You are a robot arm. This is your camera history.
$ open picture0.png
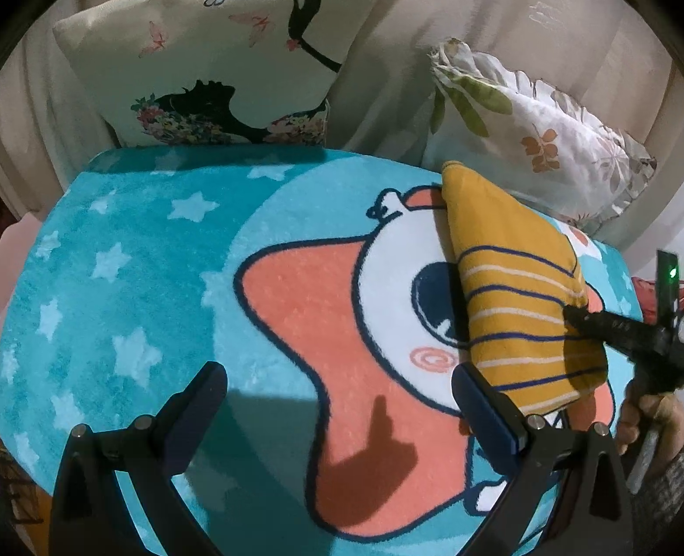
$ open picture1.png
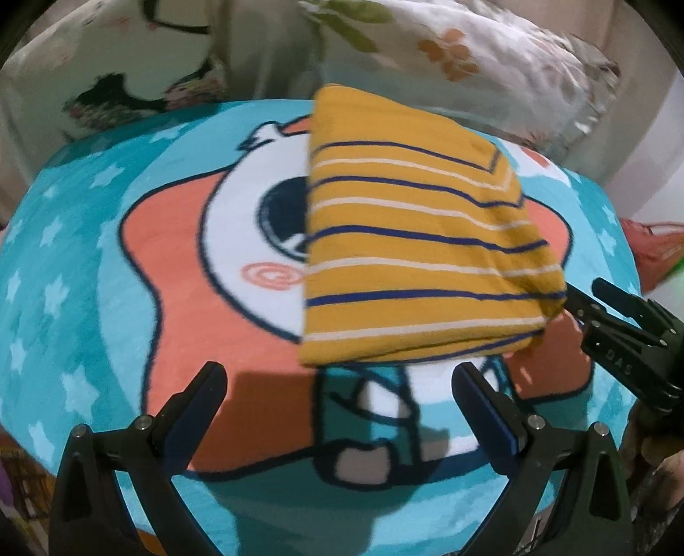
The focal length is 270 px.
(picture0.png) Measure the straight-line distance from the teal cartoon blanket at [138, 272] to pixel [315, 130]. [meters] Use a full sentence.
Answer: The distance of the teal cartoon blanket at [138, 272] from pixel [315, 130] is about 0.283 m.
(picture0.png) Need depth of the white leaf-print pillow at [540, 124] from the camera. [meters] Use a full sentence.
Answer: The white leaf-print pillow at [540, 124] lies at roughly 0.239 m from the camera.
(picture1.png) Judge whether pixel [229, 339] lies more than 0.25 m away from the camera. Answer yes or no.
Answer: no
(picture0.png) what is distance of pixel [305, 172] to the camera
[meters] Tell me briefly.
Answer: The scene depth at pixel [305, 172] is 0.311 m.
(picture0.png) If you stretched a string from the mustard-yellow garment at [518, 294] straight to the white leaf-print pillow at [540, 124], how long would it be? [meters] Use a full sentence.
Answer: The straight-line distance between the mustard-yellow garment at [518, 294] and the white leaf-print pillow at [540, 124] is 0.247 m.
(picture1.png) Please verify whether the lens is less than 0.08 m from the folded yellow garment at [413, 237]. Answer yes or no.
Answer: no
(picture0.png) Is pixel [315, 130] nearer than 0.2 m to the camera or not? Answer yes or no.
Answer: no
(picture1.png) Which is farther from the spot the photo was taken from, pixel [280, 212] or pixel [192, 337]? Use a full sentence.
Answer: Of the two, pixel [280, 212] and pixel [192, 337], the farther is pixel [280, 212].
